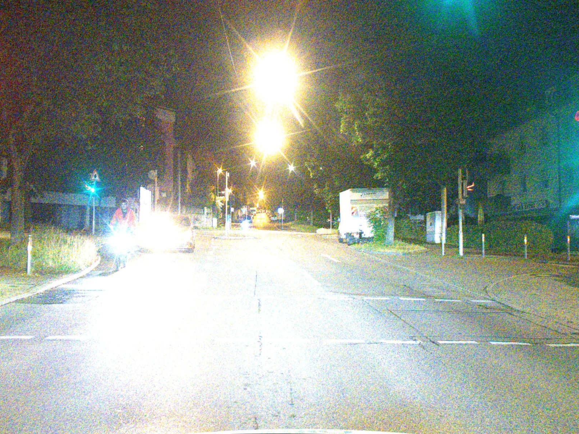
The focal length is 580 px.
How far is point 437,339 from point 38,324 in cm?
553

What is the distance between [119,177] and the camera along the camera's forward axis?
4711 centimetres

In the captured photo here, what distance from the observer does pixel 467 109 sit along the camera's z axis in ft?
95.4

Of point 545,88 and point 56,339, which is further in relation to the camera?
point 545,88

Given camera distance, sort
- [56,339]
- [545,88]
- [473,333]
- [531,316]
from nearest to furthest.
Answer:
1. [56,339]
2. [473,333]
3. [531,316]
4. [545,88]

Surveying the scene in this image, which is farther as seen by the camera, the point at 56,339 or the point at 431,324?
the point at 431,324

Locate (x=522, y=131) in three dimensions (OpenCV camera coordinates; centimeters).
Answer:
(1678, -586, 4241)

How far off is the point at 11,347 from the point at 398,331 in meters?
4.94

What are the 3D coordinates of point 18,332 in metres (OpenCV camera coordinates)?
(-3.62, 1.47, 7.75)

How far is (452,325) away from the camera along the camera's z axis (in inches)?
341

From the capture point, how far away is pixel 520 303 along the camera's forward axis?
36.0 ft

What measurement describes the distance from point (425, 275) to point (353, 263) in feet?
14.2

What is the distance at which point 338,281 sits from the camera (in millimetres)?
14531

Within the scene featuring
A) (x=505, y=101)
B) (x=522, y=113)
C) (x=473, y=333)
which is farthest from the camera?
(x=522, y=113)

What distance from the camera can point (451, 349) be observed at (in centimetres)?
706

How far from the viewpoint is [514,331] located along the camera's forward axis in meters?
8.31

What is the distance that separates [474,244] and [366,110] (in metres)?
8.32

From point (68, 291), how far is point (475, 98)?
2234 cm

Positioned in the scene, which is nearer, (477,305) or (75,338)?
(75,338)

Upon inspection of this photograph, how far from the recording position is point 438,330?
8149 mm

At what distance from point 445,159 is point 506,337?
1904 cm

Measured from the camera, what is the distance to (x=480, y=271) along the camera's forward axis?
1694 cm

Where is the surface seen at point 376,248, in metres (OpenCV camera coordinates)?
(3.96, 1.38, 26.67)
